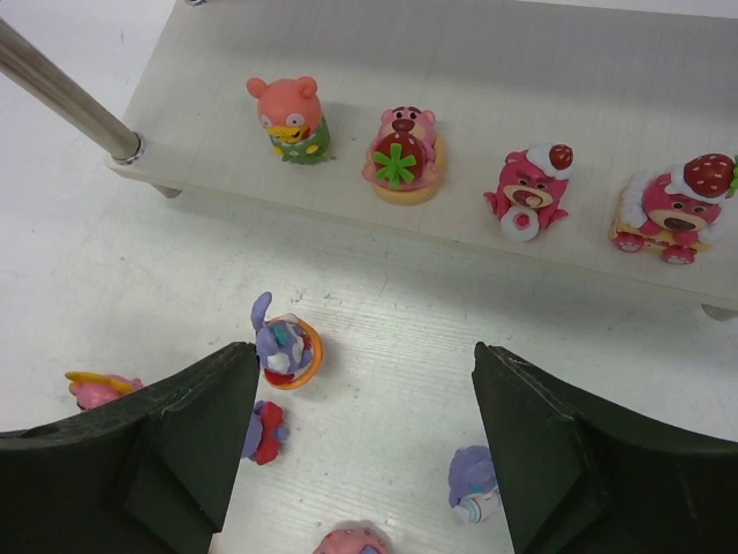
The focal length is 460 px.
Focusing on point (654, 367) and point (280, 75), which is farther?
point (280, 75)

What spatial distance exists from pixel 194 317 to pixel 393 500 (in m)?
0.218

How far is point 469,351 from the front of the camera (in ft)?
1.123

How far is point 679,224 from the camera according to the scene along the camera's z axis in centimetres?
23.5

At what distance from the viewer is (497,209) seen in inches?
11.05

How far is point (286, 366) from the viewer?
29.2 cm

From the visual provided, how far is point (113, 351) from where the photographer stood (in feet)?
1.289

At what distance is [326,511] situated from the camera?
330mm

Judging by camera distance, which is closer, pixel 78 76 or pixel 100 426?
pixel 100 426

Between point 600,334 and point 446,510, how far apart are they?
168mm

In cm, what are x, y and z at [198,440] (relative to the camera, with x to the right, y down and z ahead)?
(-3.7, 3.6, 9.9)

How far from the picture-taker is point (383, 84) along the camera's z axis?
1.119 feet

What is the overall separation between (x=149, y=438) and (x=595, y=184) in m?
0.297

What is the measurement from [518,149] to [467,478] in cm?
21.6

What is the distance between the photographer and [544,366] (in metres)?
0.330

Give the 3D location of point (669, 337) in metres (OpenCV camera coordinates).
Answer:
(0.216, 0.045, 0.321)

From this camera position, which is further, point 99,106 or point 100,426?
point 99,106
